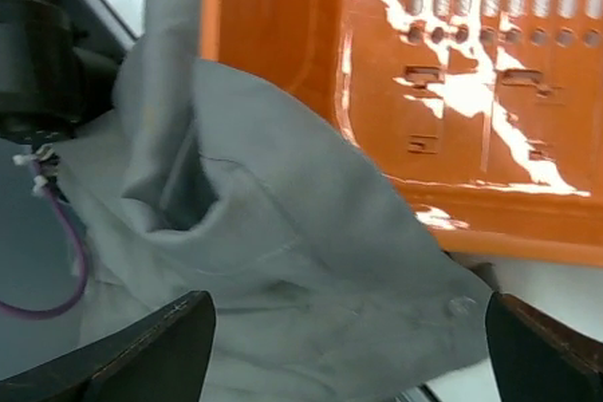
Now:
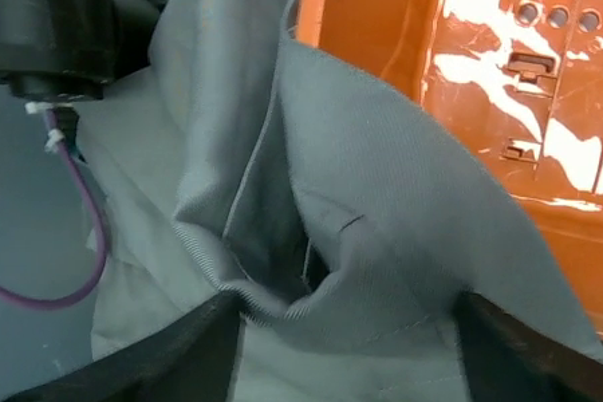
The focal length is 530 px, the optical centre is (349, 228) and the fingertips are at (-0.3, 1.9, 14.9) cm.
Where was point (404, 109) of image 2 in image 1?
[272, 90]
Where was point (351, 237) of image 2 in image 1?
[232, 177]
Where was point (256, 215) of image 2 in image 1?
[186, 193]
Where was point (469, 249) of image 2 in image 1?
[324, 181]
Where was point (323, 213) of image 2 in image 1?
[218, 170]
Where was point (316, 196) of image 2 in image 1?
[215, 160]
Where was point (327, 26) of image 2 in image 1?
[227, 48]
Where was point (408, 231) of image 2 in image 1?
[274, 172]
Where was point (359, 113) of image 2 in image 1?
[243, 100]
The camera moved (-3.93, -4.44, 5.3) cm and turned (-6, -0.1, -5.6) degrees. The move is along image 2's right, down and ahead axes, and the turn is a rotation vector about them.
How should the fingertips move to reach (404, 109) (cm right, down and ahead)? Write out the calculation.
In image 1: (272, 90)
Lens distortion: small
With the camera's turn undone = (272, 90) rotated by (6, 0.1, 5.6) degrees = (287, 22)
Parallax in x = 287 - 404 = -117 px
Pixels from centre = 287 - 349 = -62 px
Depth = (focal length × move right - pixels from centre × move ahead) / parallax = (530 × (-3.93) - (-62) × 5.3) / (-117) = (-2082.9 - (-328.6)) / (-117) = -1754.3 / (-117) = 15.0 cm
Right of the camera = (x - centre x) × depth / focal length = (404 - 349) × 15.0 / 530 = 1.6 cm
Down from the camera = (y - centre y) × depth / focal length = (109 - 228) × 15.0 / 530 = -3.4 cm
From the fingertips = (right, down, depth) - fingertips = (1.6, -3.4, 15.0) - (-0.3, 1.9, 14.9) = (1.9, -5.3, 0.1) cm
Between the fingers? no
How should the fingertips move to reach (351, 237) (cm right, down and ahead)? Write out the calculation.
In image 1: (232, 177)
Lens distortion: small
With the camera's turn undone = (232, 177) rotated by (6, 0.1, 5.6) degrees = (239, 109)
Parallax in y = 109 - 237 = -128 px
Pixels from centre = 109 - 228 = -119 px
Depth = (focal length × move down - pixels from centre × move ahead) / parallax = (530 × (-4.44) - (-119) × 5.3) / (-128) = (-2353.2 - (-630.7)) / (-128) = -1722.5 / (-128) = 13.5 cm
Right of the camera = (x - centre x) × depth / focal length = (351 - 349) × 13.5 / 530 = 0.1 cm
Down from the camera = (y - centre y) × depth / focal length = (237 - 228) × 13.5 / 530 = 0.2 cm
From the fingertips = (right, down, depth) - fingertips = (0.1, 0.2, 13.5) - (-0.3, 1.9, 14.9) = (0.4, -1.7, -1.4) cm
Between the fingers? no
